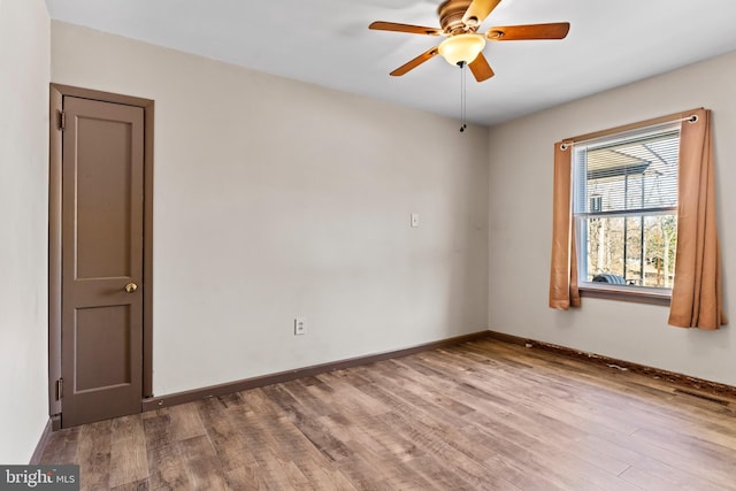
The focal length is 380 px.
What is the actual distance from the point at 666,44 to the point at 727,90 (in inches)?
25.8

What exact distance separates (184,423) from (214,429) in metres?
0.23

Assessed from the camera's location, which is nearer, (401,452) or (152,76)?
(401,452)

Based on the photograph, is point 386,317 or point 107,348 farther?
point 386,317

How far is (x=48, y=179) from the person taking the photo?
220 centimetres

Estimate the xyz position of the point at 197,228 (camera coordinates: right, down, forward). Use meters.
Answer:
(-1.22, -0.12, 2.72)

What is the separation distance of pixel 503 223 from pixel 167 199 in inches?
136

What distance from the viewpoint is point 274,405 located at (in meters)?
2.65

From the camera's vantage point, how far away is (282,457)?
2.01 metres

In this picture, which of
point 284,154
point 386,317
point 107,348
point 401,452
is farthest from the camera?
point 386,317

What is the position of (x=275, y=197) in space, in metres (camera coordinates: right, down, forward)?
(-0.75, -0.39, 3.06)

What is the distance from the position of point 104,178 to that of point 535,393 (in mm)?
3324

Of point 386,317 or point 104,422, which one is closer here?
point 104,422

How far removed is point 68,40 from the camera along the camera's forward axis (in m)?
2.33

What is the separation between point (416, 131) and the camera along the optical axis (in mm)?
3924

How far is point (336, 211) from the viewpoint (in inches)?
133

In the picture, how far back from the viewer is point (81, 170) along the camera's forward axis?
2.34 m

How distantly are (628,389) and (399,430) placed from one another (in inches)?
75.1

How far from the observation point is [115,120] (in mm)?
2441

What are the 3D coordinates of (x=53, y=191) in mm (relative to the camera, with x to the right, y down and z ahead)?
(-1840, -316, 2225)

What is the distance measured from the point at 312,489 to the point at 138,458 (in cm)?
97

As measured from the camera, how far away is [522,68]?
2975 mm

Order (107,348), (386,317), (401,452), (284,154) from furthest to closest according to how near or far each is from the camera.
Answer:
(386,317) > (284,154) > (107,348) > (401,452)
